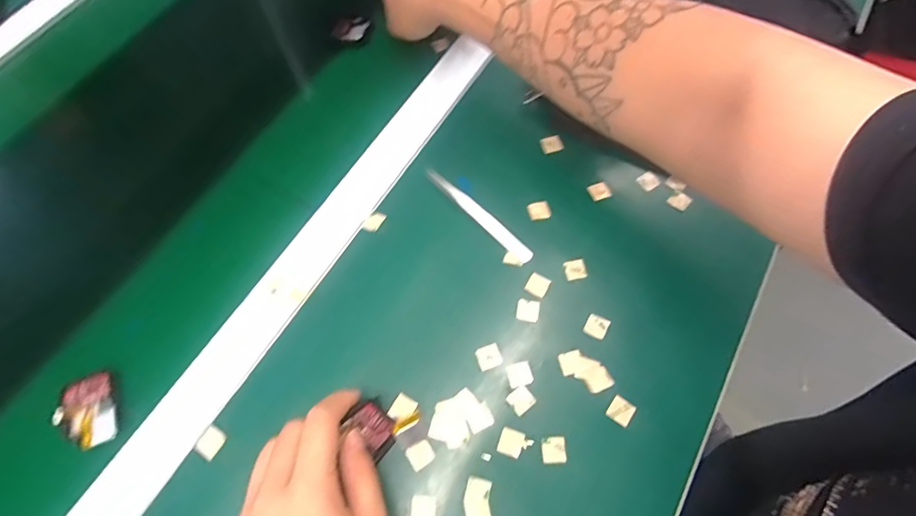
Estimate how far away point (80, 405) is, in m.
0.331
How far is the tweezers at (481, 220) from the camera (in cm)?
39.6
